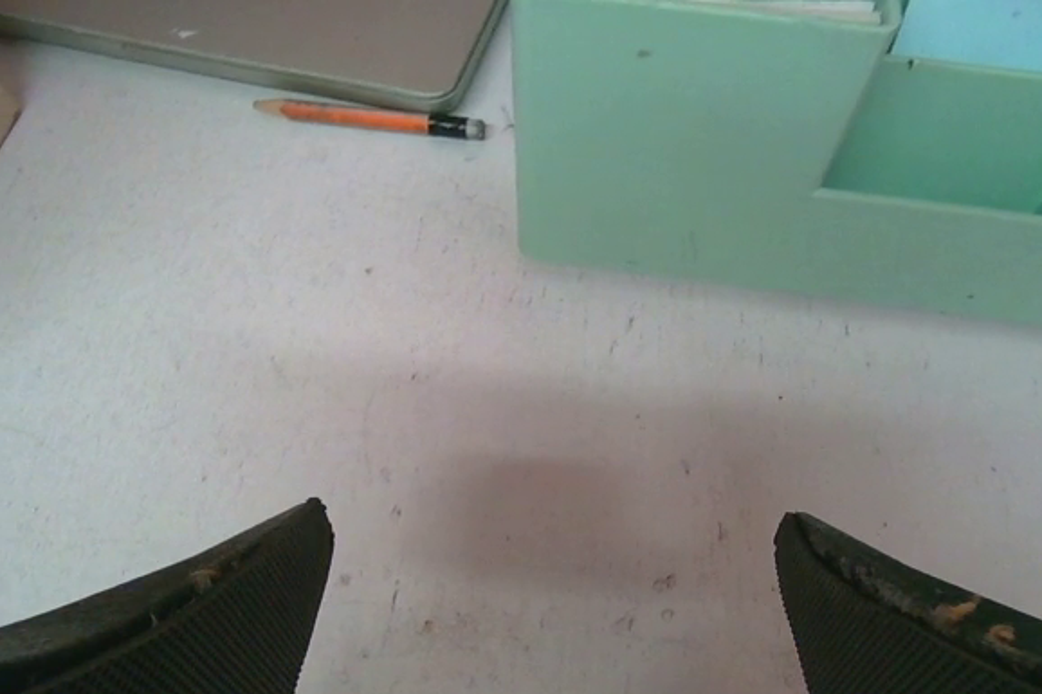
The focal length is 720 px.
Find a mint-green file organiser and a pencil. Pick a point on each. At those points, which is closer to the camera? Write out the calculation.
Mint-green file organiser: pixel (725, 143), depth ≈ 18.0 cm
Pencil: pixel (312, 112), depth ≈ 25.6 cm
Compare the depths: 18.0 < 25.6
Closer: mint-green file organiser
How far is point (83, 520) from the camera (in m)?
0.192
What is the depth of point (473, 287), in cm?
23.1
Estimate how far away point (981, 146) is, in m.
0.192
